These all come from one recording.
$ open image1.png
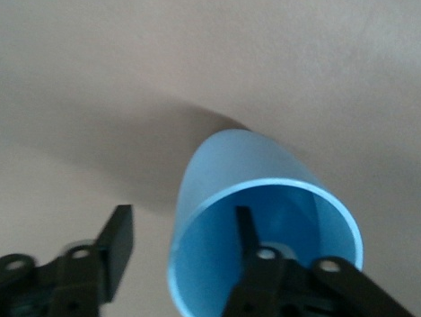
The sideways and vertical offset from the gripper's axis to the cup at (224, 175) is 18 mm right and 40 mm up.
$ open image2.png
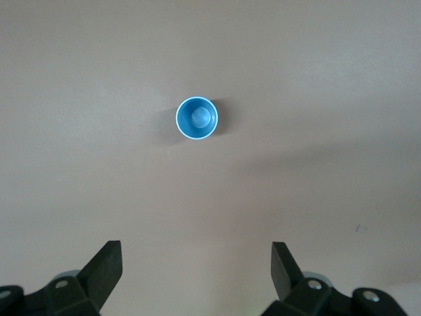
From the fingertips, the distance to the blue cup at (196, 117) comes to 431 mm.
